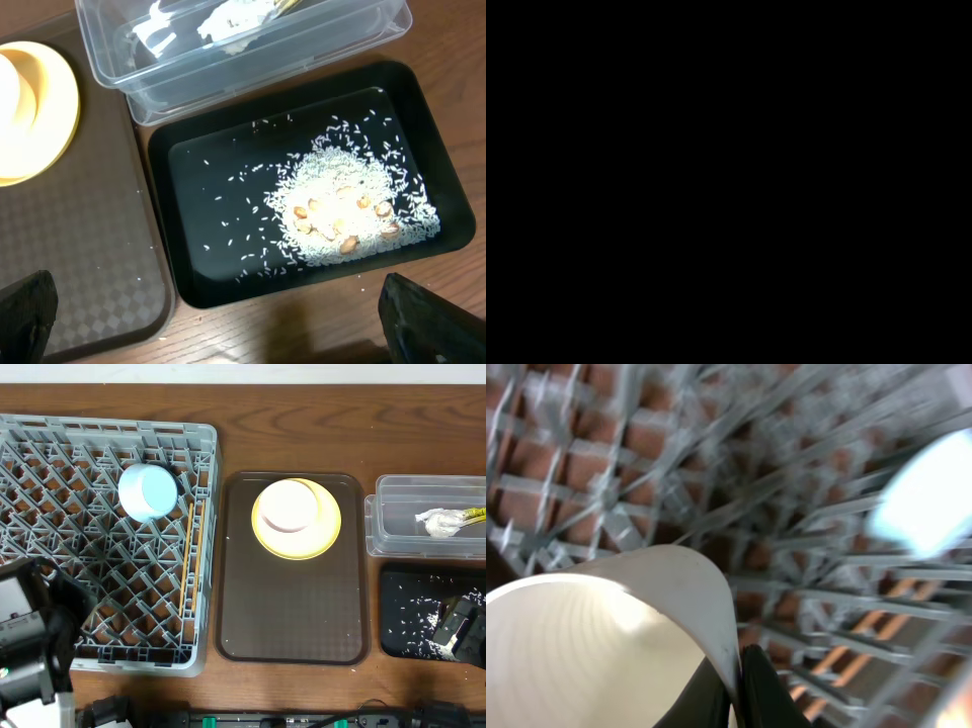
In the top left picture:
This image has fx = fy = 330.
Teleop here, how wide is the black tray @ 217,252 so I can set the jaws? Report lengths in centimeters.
about 19.6 centimeters

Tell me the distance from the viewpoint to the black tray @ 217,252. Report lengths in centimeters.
about 34.4 centimeters

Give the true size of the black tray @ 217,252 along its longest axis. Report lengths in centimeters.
about 28.1 centimeters

